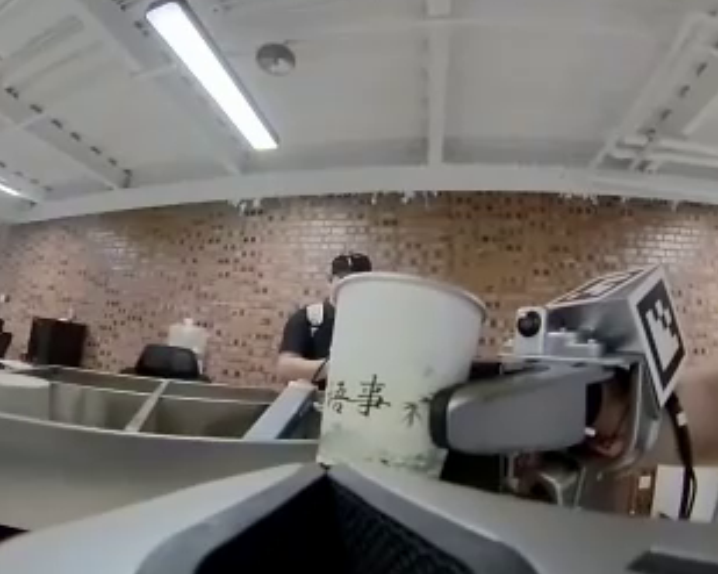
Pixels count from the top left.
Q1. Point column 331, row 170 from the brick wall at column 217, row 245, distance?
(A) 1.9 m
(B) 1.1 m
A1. B

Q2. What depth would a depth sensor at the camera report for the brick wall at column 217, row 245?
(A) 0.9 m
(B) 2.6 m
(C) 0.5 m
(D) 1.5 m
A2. B

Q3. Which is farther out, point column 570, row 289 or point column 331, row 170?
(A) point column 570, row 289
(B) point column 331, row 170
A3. B

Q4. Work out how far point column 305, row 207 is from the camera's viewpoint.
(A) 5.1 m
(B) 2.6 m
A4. B

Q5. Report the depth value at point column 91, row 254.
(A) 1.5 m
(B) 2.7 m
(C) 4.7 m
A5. B

